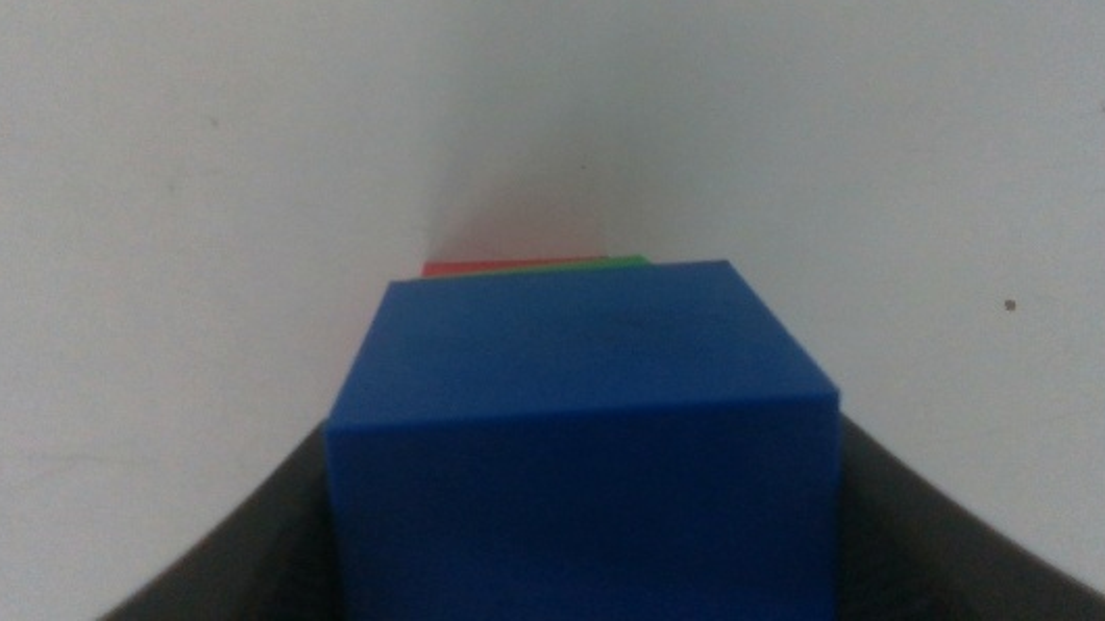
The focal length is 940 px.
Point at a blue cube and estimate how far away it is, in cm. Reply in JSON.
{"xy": [582, 430], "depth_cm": 9.9}
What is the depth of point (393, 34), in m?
0.241
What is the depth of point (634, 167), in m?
0.254
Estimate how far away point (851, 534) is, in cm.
9.8
